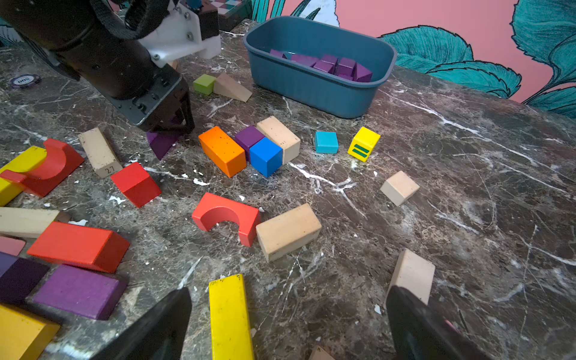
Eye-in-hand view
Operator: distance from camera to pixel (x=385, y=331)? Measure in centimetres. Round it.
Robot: 18 cm
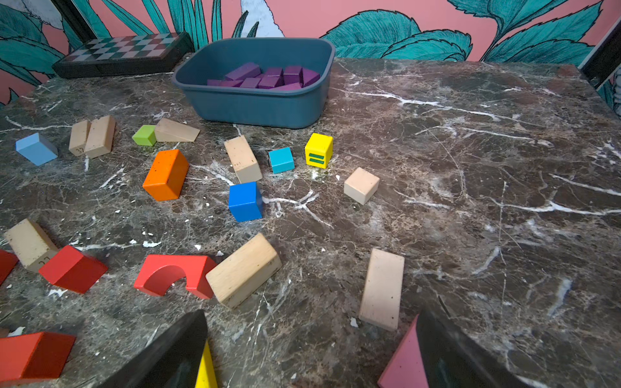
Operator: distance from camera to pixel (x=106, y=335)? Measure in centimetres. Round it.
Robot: 20 cm
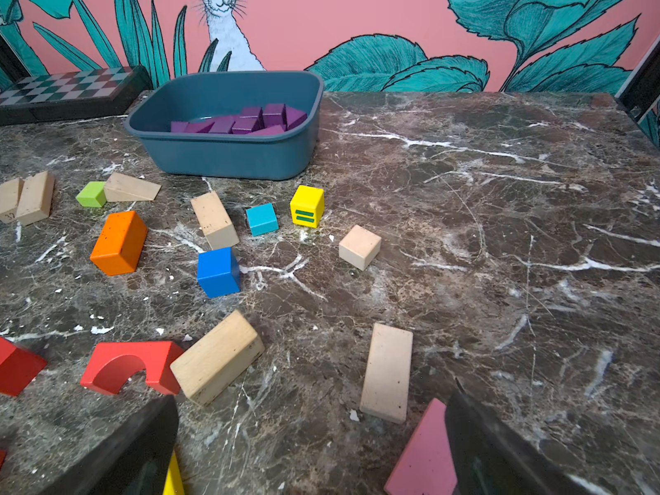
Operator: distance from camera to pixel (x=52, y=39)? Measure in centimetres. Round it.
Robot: 54 cm
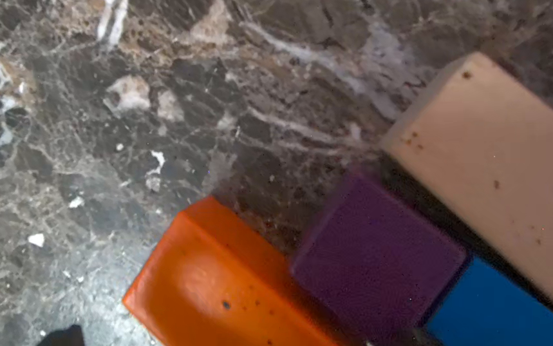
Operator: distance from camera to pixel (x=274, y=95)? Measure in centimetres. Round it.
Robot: 13 cm
